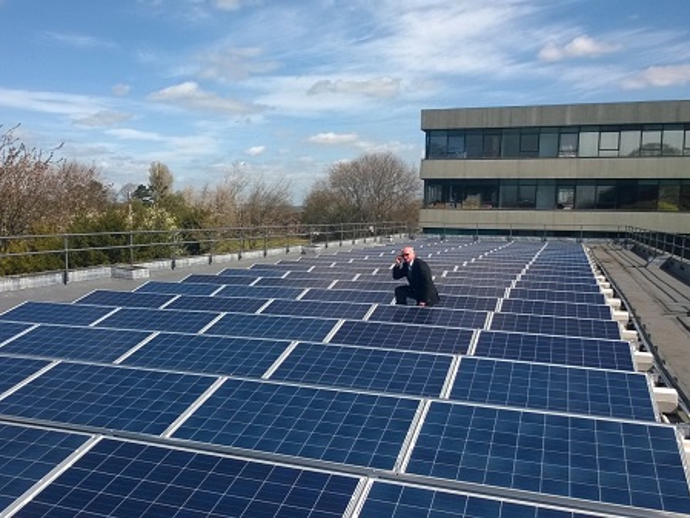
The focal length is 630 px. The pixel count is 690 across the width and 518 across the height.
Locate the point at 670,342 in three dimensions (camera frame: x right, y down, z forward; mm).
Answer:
(5165, 1320, 10373)

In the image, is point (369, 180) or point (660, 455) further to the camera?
point (369, 180)

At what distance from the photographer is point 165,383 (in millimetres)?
4550

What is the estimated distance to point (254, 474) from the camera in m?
3.28

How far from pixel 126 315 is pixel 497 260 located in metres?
15.2

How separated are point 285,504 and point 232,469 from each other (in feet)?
1.44

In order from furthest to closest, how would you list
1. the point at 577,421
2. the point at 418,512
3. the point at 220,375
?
1. the point at 220,375
2. the point at 577,421
3. the point at 418,512

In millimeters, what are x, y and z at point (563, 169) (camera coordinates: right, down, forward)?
(15767, -6464, 46767)

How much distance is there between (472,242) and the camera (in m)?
44.3

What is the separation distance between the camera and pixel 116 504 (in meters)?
2.98

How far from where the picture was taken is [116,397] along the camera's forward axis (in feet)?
14.3

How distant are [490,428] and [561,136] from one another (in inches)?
1836

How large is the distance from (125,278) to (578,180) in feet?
126

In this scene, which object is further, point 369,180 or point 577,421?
point 369,180

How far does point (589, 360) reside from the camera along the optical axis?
5.83m

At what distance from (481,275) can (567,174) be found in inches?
1378

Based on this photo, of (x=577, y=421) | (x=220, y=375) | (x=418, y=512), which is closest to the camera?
(x=418, y=512)

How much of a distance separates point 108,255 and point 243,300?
40.8 feet

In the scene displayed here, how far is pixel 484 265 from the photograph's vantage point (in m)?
18.4

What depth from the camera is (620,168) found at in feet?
150

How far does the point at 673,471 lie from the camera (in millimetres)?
3291

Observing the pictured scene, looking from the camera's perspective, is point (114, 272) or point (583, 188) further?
point (583, 188)

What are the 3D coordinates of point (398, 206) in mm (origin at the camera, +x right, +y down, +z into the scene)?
(6161, -6036, 73209)
